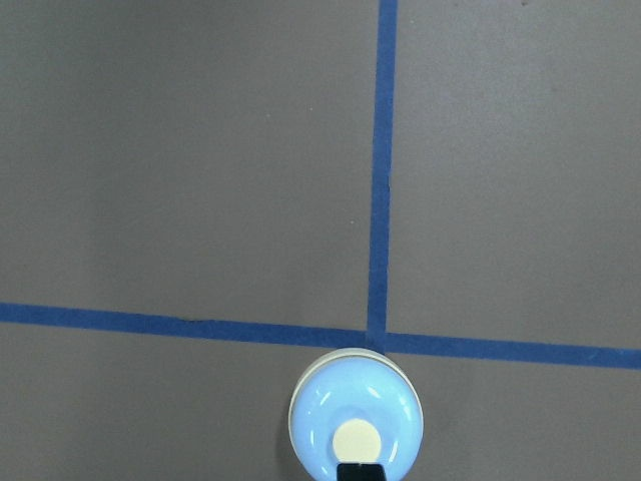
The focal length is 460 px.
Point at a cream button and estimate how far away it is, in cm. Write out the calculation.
Position in the image: (355, 439)
Opposite edges: (333, 440), (381, 440)
Size in the image = 381 - 333 = 48 px
Actual size ≈ 1.9 cm
Distance = focal length * actual size / size in the image = 460 * 1.9 / 48 = 18.2 cm
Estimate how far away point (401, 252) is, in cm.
23.7
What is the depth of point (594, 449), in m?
0.23
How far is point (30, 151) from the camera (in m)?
0.25
